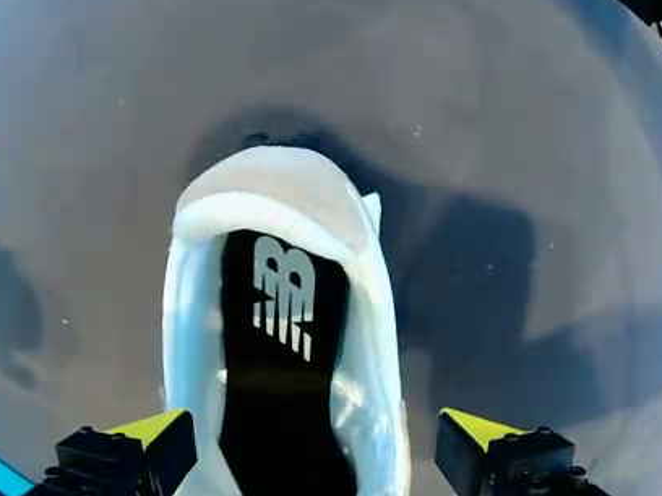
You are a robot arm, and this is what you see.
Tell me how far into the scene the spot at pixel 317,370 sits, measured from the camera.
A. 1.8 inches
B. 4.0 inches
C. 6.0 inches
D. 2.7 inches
C

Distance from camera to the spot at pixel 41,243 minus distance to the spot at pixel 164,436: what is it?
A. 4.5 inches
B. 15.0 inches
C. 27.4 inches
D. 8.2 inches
A

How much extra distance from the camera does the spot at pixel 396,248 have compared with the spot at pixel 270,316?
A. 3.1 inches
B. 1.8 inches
B

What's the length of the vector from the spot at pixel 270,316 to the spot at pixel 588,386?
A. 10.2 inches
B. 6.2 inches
A

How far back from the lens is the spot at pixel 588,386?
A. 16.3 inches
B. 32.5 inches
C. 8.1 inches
C

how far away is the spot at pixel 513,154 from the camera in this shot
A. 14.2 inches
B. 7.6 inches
B

